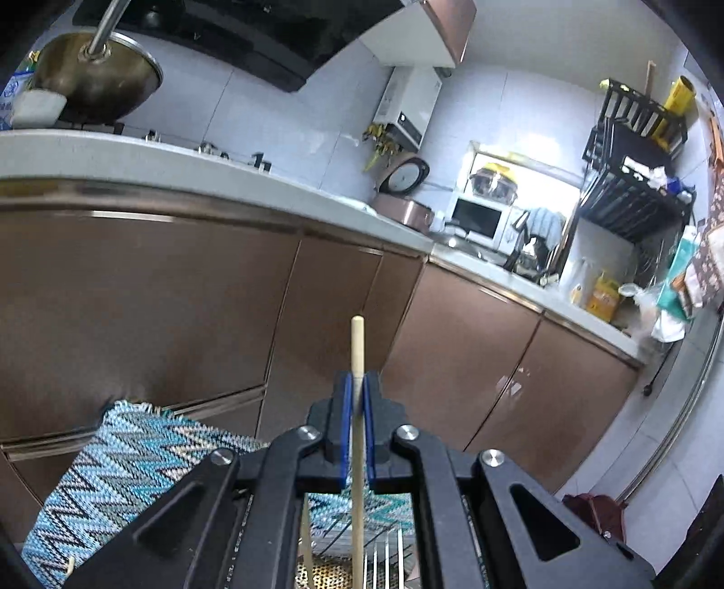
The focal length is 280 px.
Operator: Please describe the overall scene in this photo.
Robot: The photo shows a kitchen with a light countertop running around a corner, pale tiled walls and cabinets underneath. A pan sits near the stove on the left, while a microwave and a black rack stand farther along the counter. In the foreground, a black gripper is positioned over a wire basket next to a patterned cloth.
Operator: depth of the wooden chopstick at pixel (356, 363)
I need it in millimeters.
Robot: 126 mm
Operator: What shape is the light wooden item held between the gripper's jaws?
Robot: A long, thin, straight stick
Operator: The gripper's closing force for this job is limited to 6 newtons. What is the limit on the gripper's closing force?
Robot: 6 newtons
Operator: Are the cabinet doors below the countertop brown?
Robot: Yes, the doors below the countertop are brown.
